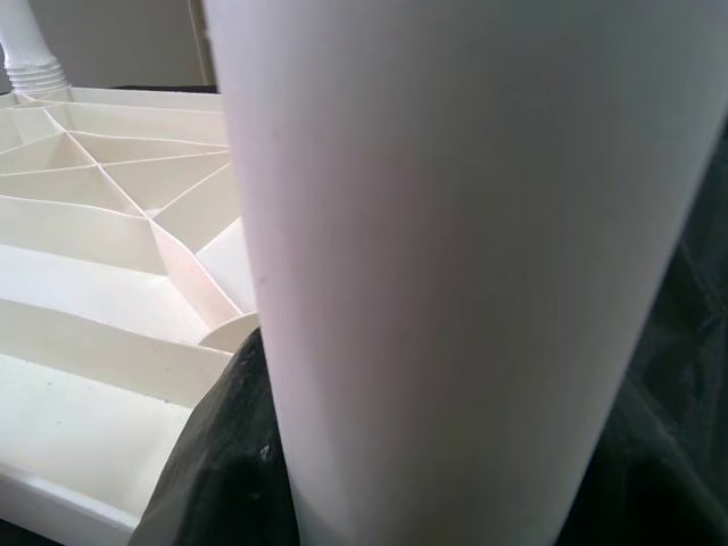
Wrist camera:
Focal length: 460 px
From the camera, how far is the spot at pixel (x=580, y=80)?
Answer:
~4.3 cm
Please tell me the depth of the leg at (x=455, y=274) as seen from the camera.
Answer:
~5.1 cm
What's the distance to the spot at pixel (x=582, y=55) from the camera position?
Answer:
~4.2 cm
